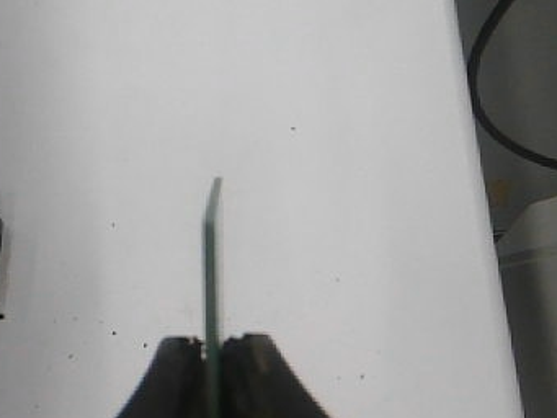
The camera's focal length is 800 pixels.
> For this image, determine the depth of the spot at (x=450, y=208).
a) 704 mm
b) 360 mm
b) 360 mm
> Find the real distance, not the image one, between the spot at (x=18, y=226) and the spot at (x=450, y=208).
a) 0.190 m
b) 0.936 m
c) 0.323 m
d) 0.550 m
a) 0.190 m
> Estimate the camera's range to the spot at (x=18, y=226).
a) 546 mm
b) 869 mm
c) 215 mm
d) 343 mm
d) 343 mm
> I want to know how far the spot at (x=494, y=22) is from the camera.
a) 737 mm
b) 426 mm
b) 426 mm
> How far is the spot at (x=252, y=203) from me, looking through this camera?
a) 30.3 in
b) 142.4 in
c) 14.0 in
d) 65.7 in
c) 14.0 in
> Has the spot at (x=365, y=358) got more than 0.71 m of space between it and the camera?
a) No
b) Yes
a) No
